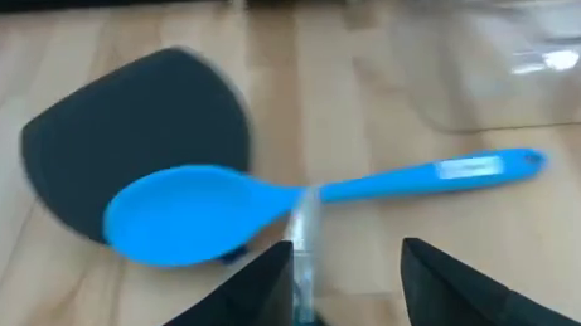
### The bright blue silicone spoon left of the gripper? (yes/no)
Yes.

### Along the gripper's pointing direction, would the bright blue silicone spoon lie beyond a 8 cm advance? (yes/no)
Yes.

